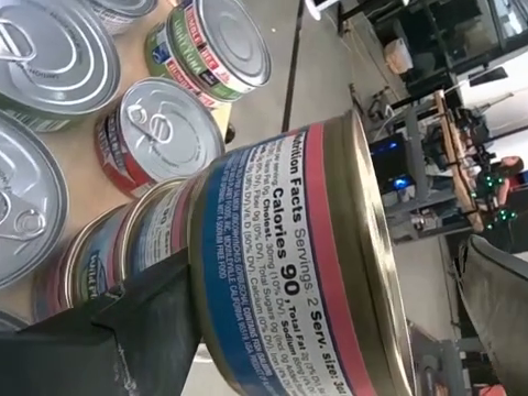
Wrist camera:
Question: quick check: the silver-top can located at (14, 208) left or right of the tool tip
Answer: left

Question: Approach-axis distance from fingertips to the silver-top can located at (14, 208), please. Give it in centimetres. Leave out the unit.
Answer: 4.7

Question: I need to know whether the tuna can located at (295, 286) is less than 2 cm from the hand's fingertips. Answer yes or no.
Answer: No

